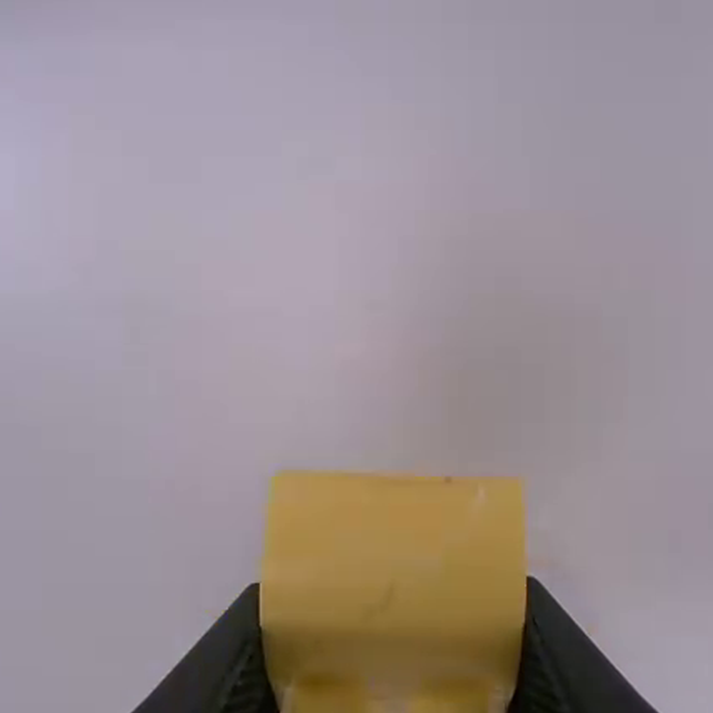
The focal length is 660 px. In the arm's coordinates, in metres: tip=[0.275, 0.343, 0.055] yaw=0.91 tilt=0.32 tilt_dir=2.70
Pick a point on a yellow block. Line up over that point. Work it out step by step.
Yellow block: at (392, 572)
Spot straight below the gripper: (394, 617)
Error right in the picture: about 0.000 m
Error up in the picture: about 0.014 m
Picture right, in the arm's axes = (cos(yaw), sin(yaw)) = (cos(0.91), sin(0.91)) = (0.614, 0.790)
Picture up, in the arm's axes = (-sin(yaw), cos(yaw)) = (-0.790, 0.614)
Move = error right * picture right + error up * picture up = 0.000 * (0.614, 0.790) + 0.014 * (-0.790, 0.614) = (-0.011, 0.009) m
New position = tip + move = (0.275, 0.343) + (-0.011, 0.009) = (0.264, 0.352) m
Distance to move = sqrt((-0.011)^2 + 0.009^2) = 0.014 m
Lined up to begin with (within 0.02 m)? 0.014 < 0.02, so yes
